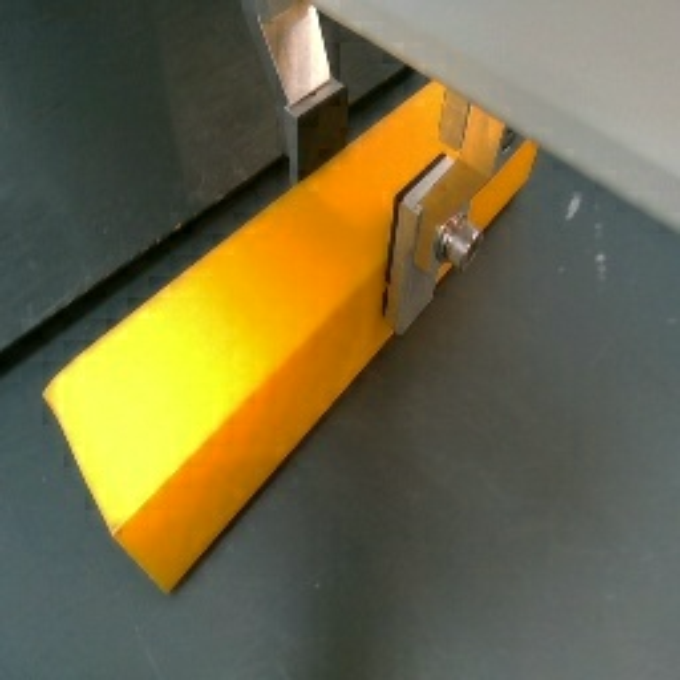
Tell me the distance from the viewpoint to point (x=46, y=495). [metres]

0.131 metres

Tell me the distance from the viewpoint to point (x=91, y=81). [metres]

0.163 metres

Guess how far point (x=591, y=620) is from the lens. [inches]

4.5 inches

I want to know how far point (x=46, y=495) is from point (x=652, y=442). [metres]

0.200 metres

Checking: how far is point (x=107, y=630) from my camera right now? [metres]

0.113 metres

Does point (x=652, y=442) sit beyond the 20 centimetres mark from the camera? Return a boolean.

False

